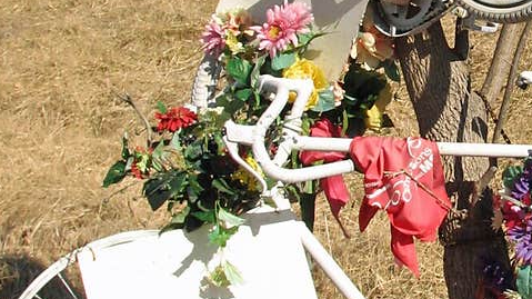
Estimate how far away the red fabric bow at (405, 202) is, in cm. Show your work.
Edges: (398, 138), (415, 275)
Actual span ≈ 27.1 cm
Apparent span = √((415 - 398)² + (275 - 138)²) = 138 px
Focal length ≈ 1100 px
Distance = focal length · actual span / apparent span = 1100 · 27.1 / 138 = 216.0 cm
